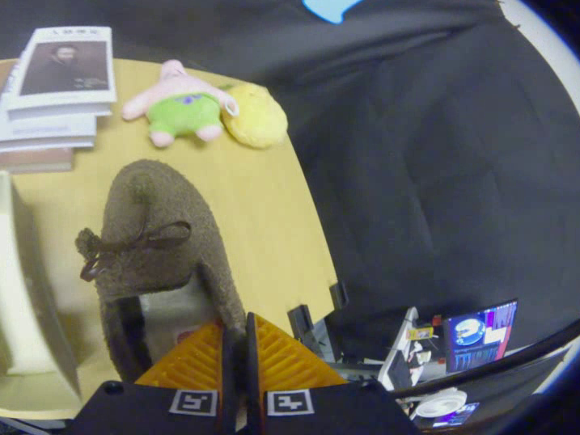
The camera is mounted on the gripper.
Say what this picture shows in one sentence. A gripper with orange fingers reaches over a light wooden table holding a fuzzy brown slipper-like item, a pink and green plush toy, a round yellow object, some books and a pale container.
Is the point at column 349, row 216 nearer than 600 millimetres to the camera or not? No.
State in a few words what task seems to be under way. Handling a fuzzy brown slipper-like item
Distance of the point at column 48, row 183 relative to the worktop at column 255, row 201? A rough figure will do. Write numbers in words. Four hundred twenty-two millimetres.
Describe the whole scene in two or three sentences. A light wood tabletop with a curved edge holds a stack of books, a pink and green plush toy beside a round yellow object, a fuzzy brown slipper-like item with a bow, and a pale container at the left. A gripper with orange fingers and black-and-white square markers comes in from the bottom. Dark fabric fills the area beyond the table, and lit screens are visible at the lower right.
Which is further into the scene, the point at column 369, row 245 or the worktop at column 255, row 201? The point at column 369, row 245.
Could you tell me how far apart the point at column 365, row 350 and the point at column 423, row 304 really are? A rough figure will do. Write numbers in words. Six hundred twenty-three millimetres.
